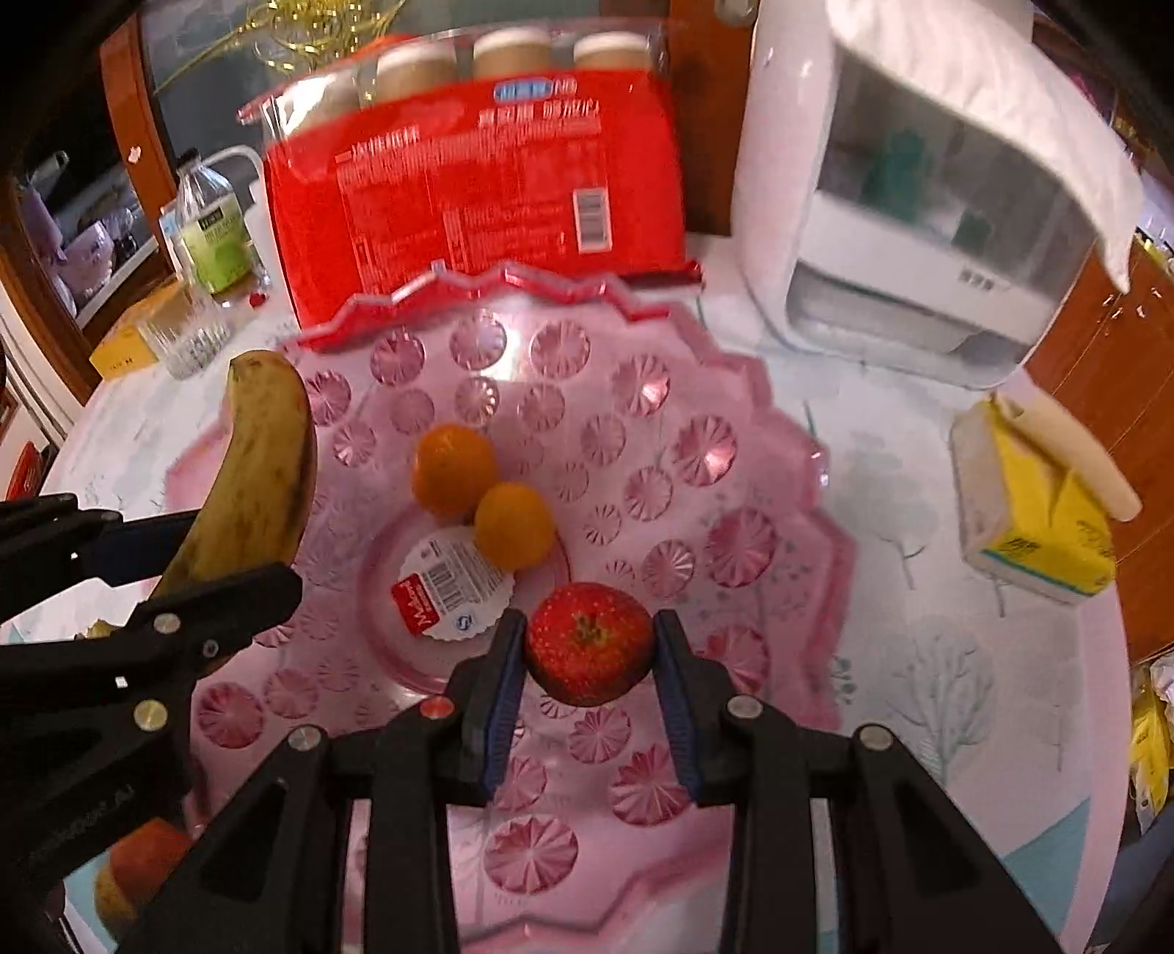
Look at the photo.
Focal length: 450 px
What width must the gripper clear to close on the small red fruit at 589,643?
=> 3.1 cm
Which is further off, the printed label at 452,584 or the small red fruit at 589,643?
=> the printed label
Can you measure the printed label at 452,584 to the small red fruit at 589,643?
=> 10.2 cm
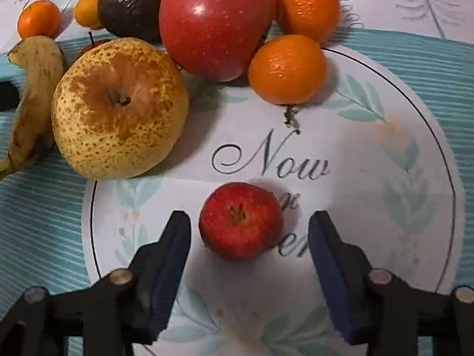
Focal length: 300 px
What width must the gripper clear to close on the small apple at 241,219?
=> 3.5 cm
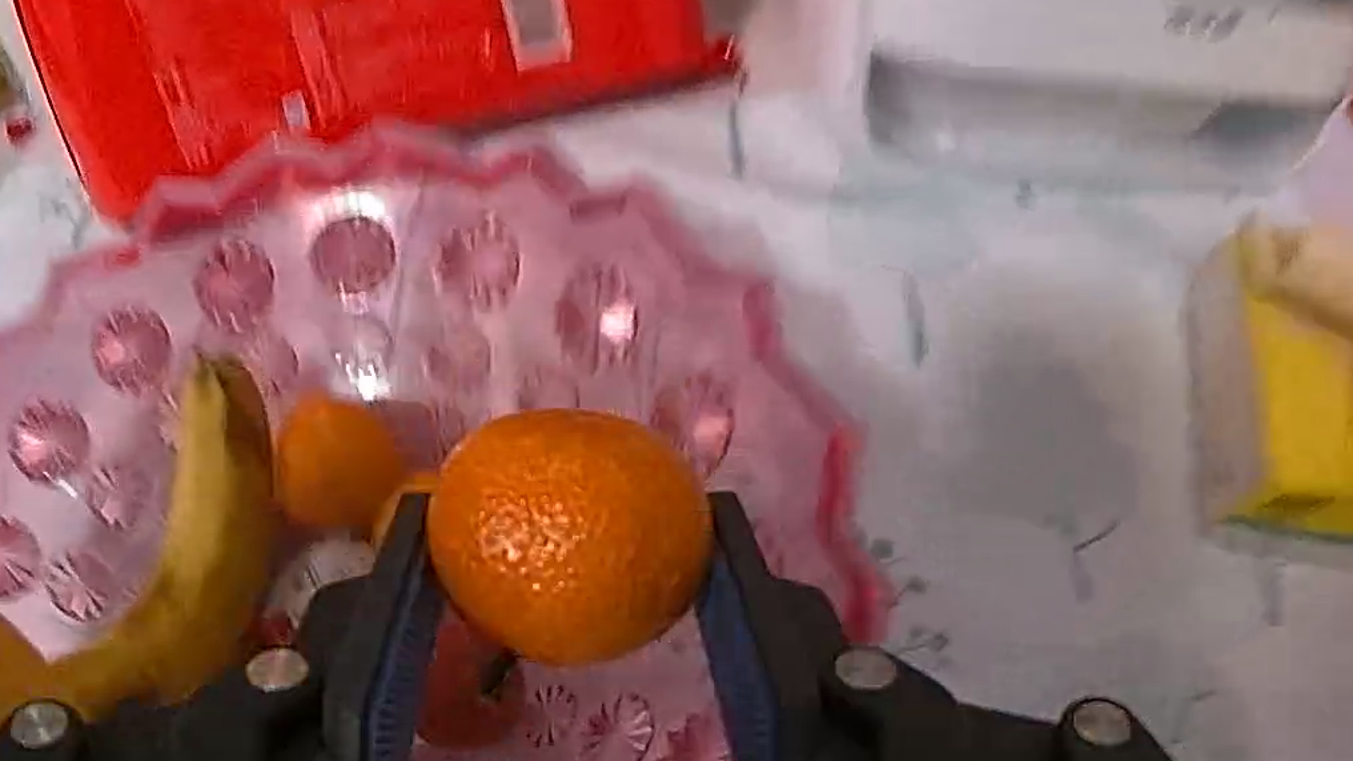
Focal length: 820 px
What width must the gripper clear to close on the orange at 569,535?
=> 3.7 cm
